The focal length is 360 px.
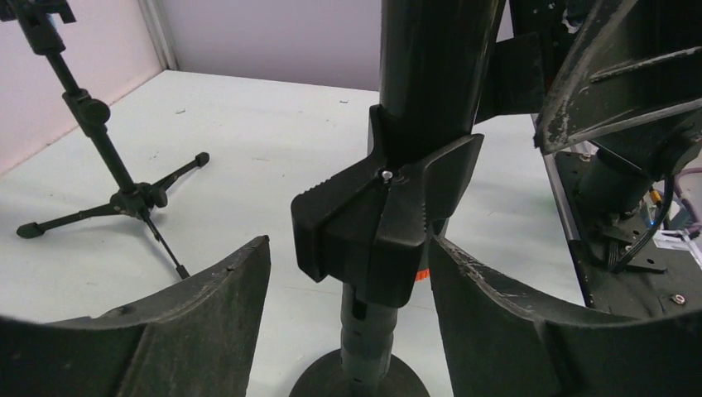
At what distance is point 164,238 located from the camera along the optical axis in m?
0.386

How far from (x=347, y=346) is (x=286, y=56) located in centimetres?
66.8

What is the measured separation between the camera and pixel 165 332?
0.212ft

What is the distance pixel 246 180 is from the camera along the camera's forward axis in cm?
46.2

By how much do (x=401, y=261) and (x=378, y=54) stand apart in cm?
64.7

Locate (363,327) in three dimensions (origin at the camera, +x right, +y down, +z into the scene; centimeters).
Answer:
(0.4, 5.1, 14.0)

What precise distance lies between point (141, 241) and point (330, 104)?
36.8 centimetres

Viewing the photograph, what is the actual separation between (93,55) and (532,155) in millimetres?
728

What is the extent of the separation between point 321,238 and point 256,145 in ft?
1.485

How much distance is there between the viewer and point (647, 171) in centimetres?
34.6

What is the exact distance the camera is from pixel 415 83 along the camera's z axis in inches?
4.46

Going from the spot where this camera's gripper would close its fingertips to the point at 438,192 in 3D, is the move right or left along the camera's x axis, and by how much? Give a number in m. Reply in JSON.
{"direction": "right", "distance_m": 0.032}

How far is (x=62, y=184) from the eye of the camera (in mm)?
452

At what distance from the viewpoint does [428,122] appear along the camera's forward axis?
0.394 feet

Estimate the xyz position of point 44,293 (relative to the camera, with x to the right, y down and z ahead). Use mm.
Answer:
(-293, 89, 335)

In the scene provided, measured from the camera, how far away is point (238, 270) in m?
0.105

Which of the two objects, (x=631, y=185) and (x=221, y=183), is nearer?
(x=631, y=185)

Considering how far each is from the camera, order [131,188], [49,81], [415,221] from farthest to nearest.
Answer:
[49,81] → [131,188] → [415,221]

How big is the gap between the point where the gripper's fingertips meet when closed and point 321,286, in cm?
20.8

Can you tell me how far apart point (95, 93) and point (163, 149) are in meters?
0.227

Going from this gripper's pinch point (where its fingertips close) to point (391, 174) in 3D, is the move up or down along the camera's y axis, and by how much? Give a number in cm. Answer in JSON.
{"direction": "up", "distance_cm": 2.7}

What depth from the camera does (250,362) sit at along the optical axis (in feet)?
0.388

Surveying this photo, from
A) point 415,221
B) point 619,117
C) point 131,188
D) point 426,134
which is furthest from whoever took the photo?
point 131,188

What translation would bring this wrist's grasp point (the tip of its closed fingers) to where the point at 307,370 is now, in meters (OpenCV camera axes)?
(-0.034, 0.114, 0.126)

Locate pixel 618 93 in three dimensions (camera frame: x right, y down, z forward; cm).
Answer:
(11.5, -4.6, 15.2)

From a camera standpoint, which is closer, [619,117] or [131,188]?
[619,117]
